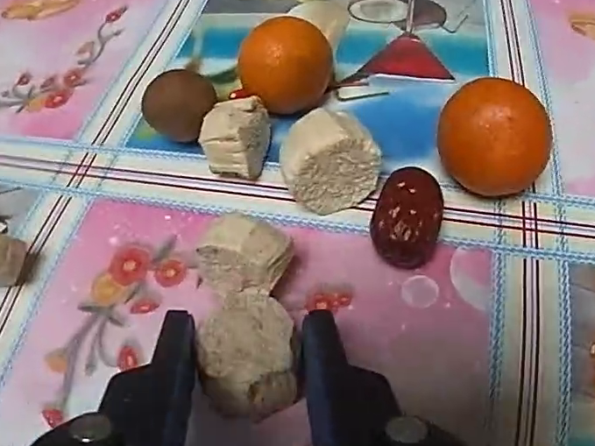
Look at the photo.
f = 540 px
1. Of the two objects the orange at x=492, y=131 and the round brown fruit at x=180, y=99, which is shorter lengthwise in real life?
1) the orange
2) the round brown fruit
2
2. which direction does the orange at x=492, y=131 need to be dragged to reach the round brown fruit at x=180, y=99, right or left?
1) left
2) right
1
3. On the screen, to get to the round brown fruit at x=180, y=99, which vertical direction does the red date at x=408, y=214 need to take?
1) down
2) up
2
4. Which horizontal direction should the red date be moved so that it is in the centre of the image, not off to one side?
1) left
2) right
1
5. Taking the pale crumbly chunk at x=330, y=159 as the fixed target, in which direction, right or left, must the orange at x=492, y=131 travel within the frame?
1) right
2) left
2
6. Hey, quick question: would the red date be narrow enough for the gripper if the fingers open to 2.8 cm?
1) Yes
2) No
1
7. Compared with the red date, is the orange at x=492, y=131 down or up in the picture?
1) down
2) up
2
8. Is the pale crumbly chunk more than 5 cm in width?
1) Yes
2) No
2
